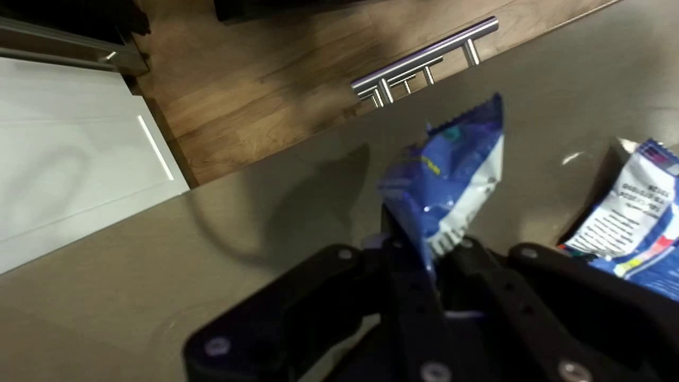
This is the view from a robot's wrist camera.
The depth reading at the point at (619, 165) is 208 millimetres.
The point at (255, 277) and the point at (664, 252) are 217 millimetres apart.
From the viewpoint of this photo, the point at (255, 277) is 235 millimetres away.
